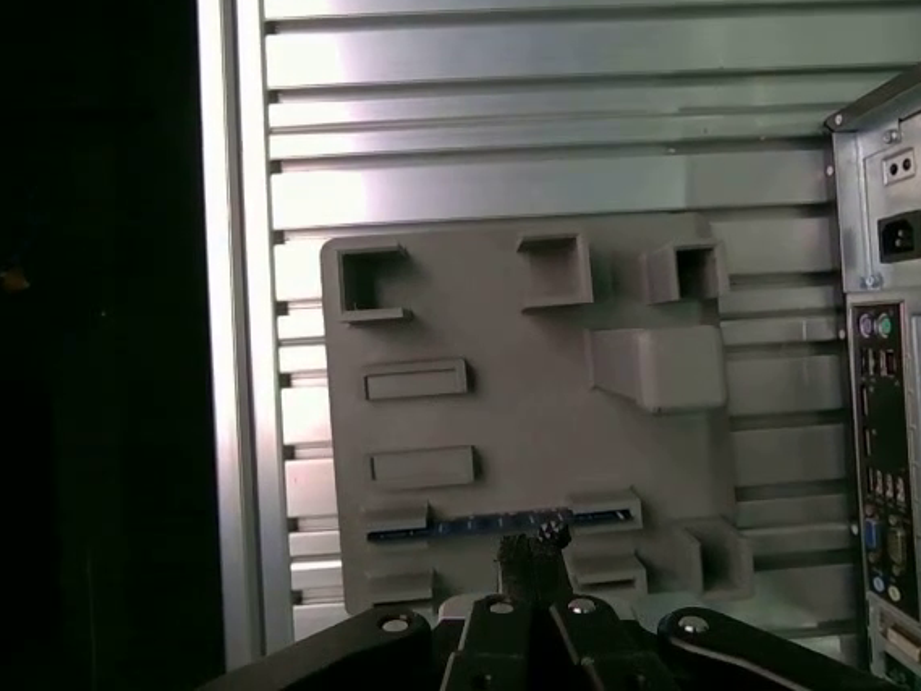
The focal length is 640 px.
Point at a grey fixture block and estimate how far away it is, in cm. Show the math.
Pixel: (669, 368)
Edges: (654, 329), (658, 412)
Size in the image = sqrt((658 - 654)^2 + (412 - 329)^2) = 83 px
Physical size: about 2.8 cm
Depth = focal length * physical size / size in the image = 640 * 2.8 / 83 = 21.6 cm
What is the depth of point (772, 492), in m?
0.363
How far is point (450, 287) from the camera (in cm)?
35.1
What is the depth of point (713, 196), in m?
0.366
